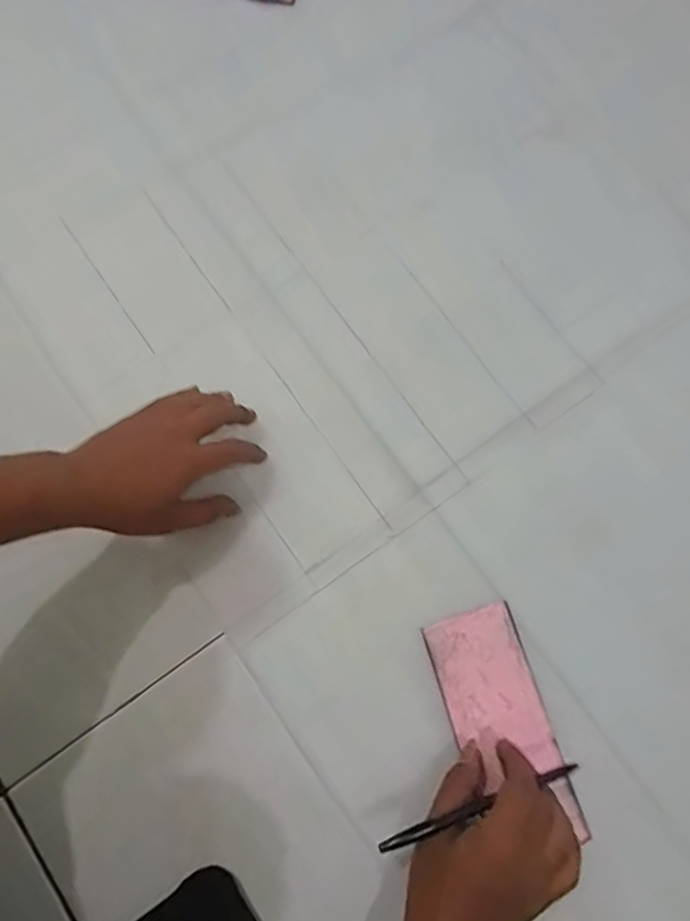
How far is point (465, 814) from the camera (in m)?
0.417
